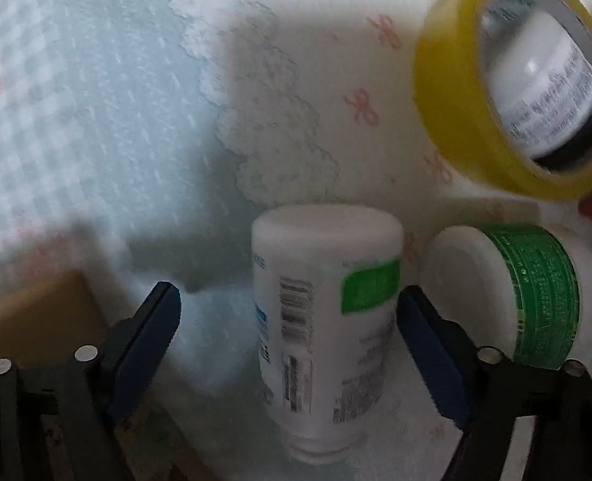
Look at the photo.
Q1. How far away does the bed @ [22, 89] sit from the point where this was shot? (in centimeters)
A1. about 8.8 centimeters

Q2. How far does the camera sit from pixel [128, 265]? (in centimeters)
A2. about 10.7 centimeters

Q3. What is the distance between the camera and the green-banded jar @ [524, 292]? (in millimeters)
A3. about 83 millimeters

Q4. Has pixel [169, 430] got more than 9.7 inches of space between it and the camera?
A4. no

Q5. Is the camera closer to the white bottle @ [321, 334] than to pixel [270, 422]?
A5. yes

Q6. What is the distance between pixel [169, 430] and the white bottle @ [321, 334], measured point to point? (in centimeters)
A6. about 9.5 centimeters

